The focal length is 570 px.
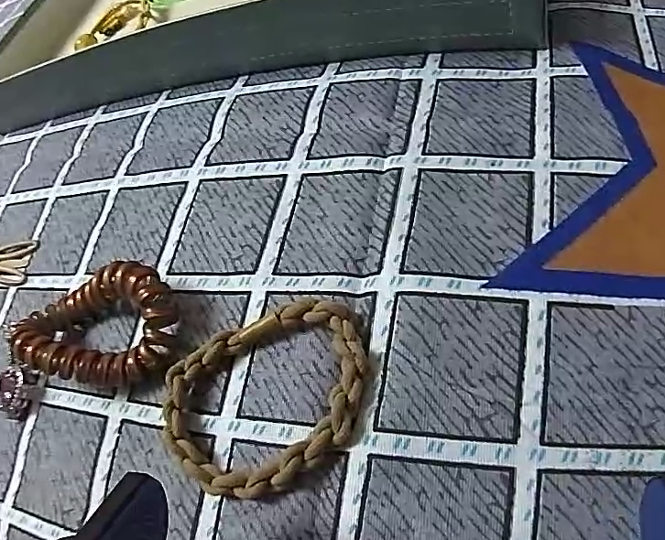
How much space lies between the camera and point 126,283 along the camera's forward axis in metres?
0.162

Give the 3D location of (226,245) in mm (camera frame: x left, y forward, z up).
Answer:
(34, 178, 8)

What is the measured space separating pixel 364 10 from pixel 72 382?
0.160 m

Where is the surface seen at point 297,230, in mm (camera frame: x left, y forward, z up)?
(11, 173, 12)

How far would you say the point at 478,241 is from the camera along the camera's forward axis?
0.151 m

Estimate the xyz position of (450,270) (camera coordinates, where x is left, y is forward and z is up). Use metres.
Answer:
(-0.031, 0.148, 0.000)

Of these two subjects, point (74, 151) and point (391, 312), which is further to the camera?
point (74, 151)

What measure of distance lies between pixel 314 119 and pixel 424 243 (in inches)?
2.71

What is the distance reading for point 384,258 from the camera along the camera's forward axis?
0.157m

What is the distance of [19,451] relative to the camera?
0.541 feet

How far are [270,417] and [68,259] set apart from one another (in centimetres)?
11.4

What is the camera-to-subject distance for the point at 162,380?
0.528 feet

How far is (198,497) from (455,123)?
0.136m

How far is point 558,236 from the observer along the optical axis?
14.4cm

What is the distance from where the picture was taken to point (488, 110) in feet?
0.576

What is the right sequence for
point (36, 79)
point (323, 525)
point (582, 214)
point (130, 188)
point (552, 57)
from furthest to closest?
point (36, 79), point (130, 188), point (552, 57), point (582, 214), point (323, 525)

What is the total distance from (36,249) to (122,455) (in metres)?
0.108

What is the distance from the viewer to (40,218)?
22.3 cm

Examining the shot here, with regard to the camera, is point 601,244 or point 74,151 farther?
point 74,151

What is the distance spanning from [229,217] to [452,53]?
100mm

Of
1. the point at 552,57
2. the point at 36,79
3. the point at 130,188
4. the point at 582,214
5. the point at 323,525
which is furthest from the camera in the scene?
the point at 36,79

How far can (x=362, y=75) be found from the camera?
20.0 centimetres

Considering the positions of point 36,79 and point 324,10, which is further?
point 36,79
